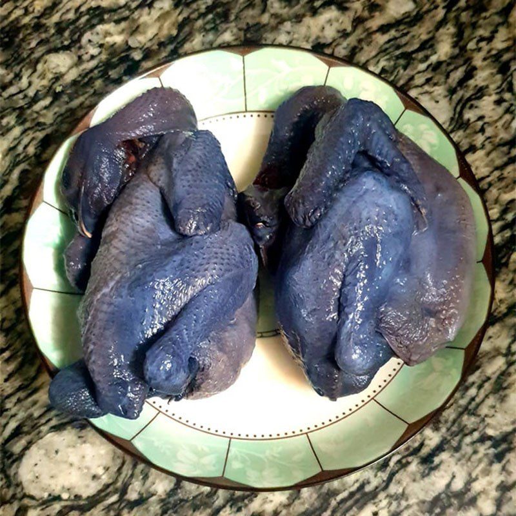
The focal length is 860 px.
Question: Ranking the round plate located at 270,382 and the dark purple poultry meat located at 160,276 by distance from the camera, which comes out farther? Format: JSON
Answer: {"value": "round plate"}

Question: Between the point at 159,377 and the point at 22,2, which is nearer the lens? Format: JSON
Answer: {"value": "point at 159,377"}

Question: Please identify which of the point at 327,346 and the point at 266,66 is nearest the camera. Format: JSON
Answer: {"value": "point at 327,346"}

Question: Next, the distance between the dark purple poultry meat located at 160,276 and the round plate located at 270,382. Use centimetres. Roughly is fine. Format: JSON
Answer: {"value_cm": 13}

